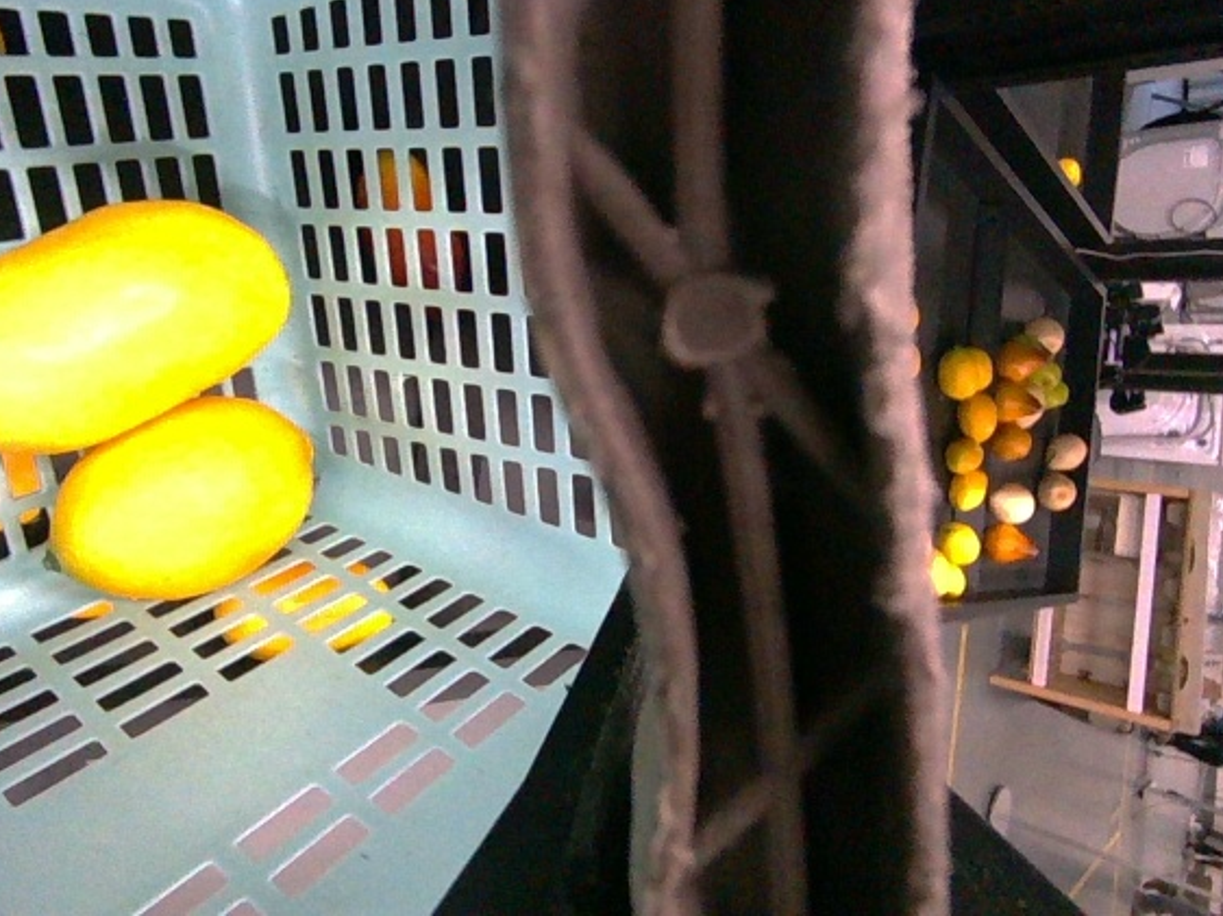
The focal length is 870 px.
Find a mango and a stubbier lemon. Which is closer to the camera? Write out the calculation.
Mango: pixel (99, 325), depth ~ 23.7 cm
Stubbier lemon: pixel (183, 497), depth ~ 27.3 cm
Comparison: 23.7 < 27.3
Answer: mango
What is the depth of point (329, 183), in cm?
31.1
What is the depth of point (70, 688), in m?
0.257
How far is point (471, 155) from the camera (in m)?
0.268
